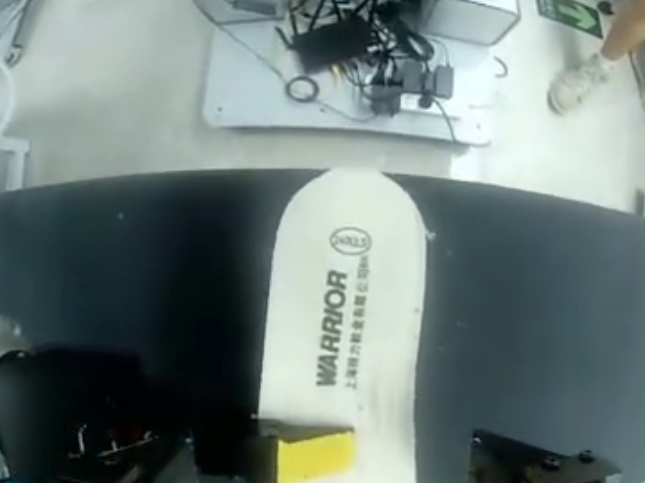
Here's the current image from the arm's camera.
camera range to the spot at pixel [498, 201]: 32.0cm
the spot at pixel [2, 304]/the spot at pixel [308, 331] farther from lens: the spot at pixel [2, 304]
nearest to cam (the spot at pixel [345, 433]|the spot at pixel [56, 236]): the spot at pixel [345, 433]
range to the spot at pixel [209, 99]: 96.7cm
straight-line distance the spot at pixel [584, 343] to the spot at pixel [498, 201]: 18.2cm
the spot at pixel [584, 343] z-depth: 32.3cm
